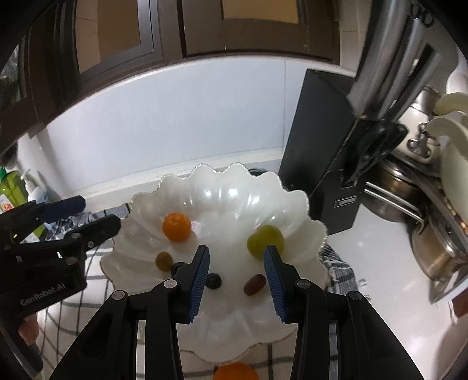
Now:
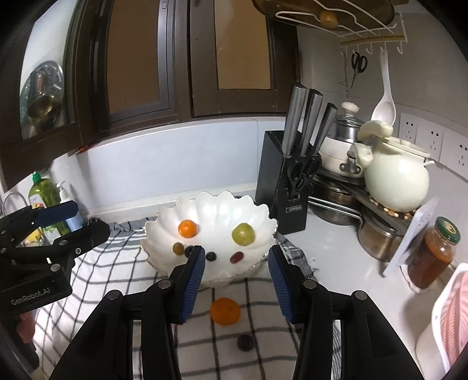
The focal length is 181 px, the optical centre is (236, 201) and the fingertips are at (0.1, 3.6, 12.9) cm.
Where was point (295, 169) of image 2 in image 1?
[373, 144]
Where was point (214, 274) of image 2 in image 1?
[218, 314]
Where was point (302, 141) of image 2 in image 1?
[383, 98]
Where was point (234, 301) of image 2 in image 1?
[250, 365]
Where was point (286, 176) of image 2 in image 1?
[350, 151]
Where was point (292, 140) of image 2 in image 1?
[371, 91]
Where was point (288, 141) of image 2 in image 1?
[365, 92]
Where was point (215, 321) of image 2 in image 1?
out of view
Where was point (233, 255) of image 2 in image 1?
[249, 280]
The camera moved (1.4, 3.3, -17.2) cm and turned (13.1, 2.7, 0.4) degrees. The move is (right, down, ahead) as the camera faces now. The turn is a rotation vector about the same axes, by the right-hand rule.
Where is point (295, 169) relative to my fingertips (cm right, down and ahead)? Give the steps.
In image 1: (373, 144)
Lens distortion: too large to triangulate
Depth ≈ 32.2 cm
Right of the camera ≈ 10.9 cm
Down from the camera ≈ -5.9 cm
From the fingertips = (right, down, depth) - fingertips = (10.9, -5.9, 32.2) - (0.1, 3.6, 12.9) = (10.8, -9.5, 19.3) cm
If I closed now, would that point be between the fingertips? no
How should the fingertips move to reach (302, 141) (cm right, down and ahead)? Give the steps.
In image 1: (383, 98)
Lens distortion: too large to triangulate
Depth ≈ 30.2 cm
Right of the camera ≈ 12.1 cm
Down from the camera ≈ -10.9 cm
From the fingertips = (right, down, depth) - fingertips = (12.1, -10.9, 30.2) - (0.1, 3.6, 12.9) = (12.0, -14.5, 17.3) cm
If I closed now, would that point be between the fingertips? no
